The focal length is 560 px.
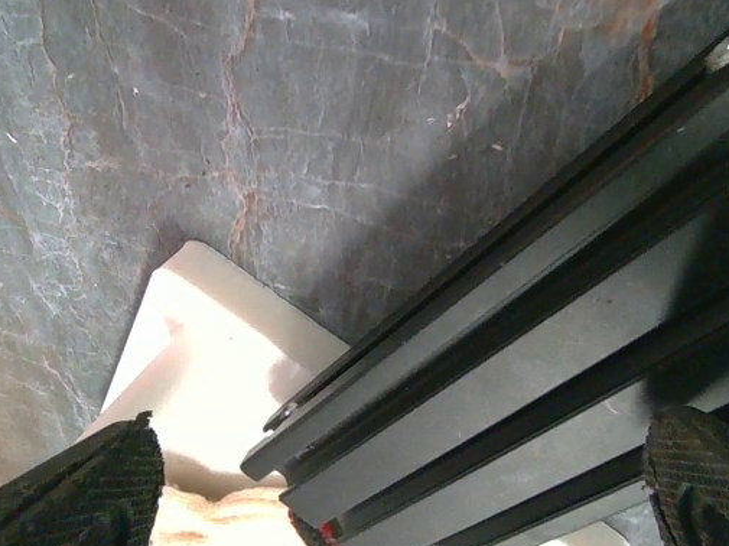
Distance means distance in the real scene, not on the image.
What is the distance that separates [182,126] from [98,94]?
24 millimetres

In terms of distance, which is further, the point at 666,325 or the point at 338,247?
the point at 338,247

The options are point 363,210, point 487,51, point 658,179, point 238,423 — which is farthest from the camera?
point 238,423

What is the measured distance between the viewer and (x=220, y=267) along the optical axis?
15.4 cm

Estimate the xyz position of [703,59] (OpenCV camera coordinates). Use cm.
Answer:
(5.1, -3.2, 8.1)

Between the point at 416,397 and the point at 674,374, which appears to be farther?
the point at 416,397

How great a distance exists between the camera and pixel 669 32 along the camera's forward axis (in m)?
0.087

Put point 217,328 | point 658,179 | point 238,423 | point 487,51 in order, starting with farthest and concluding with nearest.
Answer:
point 238,423, point 217,328, point 487,51, point 658,179

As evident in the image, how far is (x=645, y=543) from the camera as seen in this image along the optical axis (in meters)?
0.163

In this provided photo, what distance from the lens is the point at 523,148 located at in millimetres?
107

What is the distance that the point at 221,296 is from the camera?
149 mm

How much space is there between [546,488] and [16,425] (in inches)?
10.59

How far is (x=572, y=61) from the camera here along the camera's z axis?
95mm

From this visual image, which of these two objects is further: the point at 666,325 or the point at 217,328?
the point at 217,328

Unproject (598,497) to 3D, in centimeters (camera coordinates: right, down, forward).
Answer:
(4.7, 4.5, 11.2)

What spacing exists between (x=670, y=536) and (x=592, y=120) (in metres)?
0.070

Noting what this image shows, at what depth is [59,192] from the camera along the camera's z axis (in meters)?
0.165

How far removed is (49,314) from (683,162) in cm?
21.0

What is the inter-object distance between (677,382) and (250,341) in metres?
0.100

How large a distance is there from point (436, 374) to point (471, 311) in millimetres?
18

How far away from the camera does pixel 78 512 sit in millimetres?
76

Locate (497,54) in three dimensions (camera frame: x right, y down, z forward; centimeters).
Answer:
(2.4, -3.9, 9.8)

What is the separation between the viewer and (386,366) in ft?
0.368
